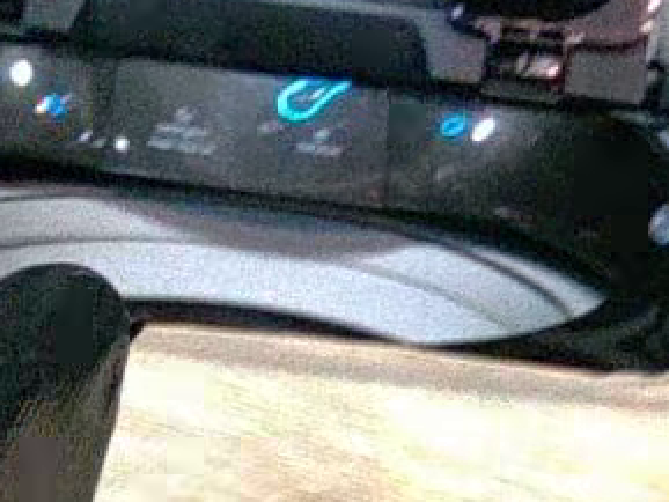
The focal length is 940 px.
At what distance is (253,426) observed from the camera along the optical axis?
167 mm

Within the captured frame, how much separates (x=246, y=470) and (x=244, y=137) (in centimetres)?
44.1

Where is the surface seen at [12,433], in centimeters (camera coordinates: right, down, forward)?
(-2.4, 1.4, 7.1)

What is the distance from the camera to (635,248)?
404 millimetres

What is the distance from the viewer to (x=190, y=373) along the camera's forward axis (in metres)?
0.17

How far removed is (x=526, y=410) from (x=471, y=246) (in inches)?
15.65

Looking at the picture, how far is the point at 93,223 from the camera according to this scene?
64.8 centimetres

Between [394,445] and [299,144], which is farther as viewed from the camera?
[299,144]

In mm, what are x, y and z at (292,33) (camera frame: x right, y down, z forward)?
(-25, -132, 566)

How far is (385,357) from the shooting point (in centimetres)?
18.9

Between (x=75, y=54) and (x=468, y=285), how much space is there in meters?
0.29

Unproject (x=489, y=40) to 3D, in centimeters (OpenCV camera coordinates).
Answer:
(9.0, -12.3, 54.0)

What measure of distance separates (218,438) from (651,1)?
17.45 inches

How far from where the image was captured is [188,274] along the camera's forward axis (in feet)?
2.17

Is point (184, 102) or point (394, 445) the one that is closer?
point (394, 445)

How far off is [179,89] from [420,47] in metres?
0.16

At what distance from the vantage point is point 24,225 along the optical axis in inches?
24.89

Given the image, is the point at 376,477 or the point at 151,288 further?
the point at 151,288

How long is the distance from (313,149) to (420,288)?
114mm

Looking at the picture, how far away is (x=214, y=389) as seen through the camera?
0.17m

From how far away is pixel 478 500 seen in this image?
179mm
